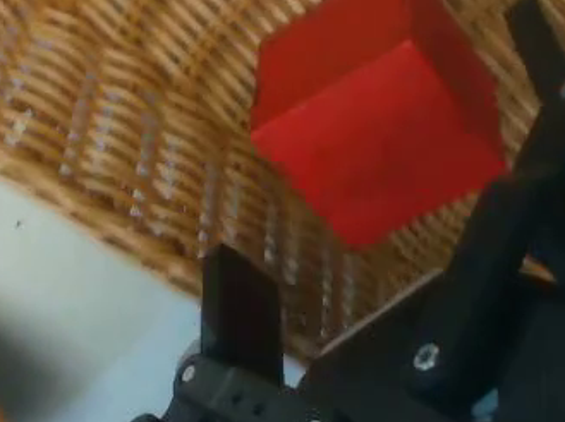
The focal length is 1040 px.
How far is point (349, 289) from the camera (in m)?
0.346
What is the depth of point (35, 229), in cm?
38.4
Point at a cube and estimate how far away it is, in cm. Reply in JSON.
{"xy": [376, 100], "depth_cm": 26.4}
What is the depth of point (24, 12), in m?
0.303
